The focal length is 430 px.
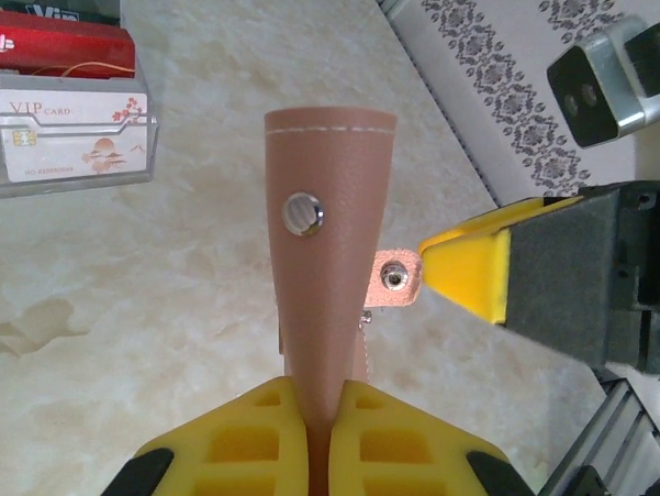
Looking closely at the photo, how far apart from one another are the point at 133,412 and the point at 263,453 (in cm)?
20.8

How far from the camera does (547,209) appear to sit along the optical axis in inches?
6.05

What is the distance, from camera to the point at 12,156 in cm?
24.5

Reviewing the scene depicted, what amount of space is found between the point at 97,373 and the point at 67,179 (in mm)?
127

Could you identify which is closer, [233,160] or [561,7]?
[233,160]

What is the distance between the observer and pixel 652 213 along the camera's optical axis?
14.6 cm

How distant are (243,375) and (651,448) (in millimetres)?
591

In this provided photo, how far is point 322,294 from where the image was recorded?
6.8cm

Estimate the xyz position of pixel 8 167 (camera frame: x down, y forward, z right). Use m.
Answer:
(-0.047, 0.247, -0.191)

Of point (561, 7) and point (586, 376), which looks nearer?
point (586, 376)

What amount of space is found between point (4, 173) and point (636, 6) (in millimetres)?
713

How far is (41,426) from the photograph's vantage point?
21.6 cm

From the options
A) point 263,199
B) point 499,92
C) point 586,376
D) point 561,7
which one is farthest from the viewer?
point 499,92

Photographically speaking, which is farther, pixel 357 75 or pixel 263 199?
pixel 357 75

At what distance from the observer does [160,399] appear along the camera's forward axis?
256 mm

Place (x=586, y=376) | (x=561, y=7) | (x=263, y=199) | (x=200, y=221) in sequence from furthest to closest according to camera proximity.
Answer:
1. (x=561, y=7)
2. (x=586, y=376)
3. (x=263, y=199)
4. (x=200, y=221)

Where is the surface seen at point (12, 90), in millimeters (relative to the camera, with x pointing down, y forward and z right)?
(-88, 232, -177)

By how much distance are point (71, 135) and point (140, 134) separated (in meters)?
0.044

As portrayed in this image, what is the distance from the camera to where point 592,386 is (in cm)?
57.0

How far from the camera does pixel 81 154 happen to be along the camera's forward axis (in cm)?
27.3

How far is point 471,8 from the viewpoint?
2.309ft

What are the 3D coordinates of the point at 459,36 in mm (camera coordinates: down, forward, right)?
(-353, 724, 216)
